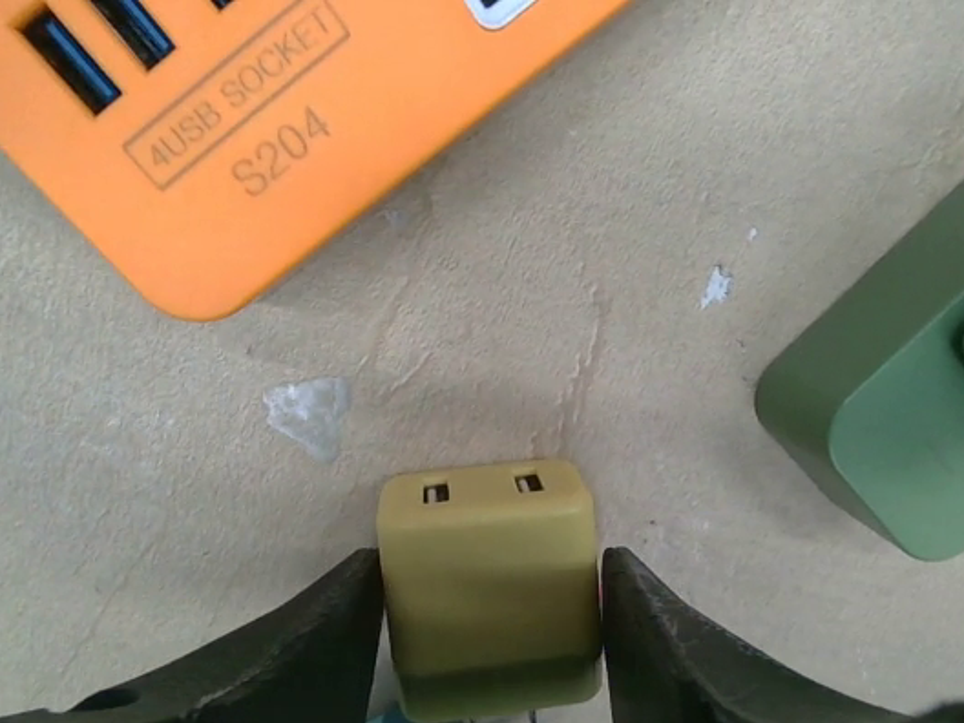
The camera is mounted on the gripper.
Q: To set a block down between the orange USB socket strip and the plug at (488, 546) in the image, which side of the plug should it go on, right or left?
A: left
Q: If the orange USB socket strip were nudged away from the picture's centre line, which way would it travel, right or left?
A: left
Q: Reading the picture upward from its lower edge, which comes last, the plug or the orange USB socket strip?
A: the orange USB socket strip
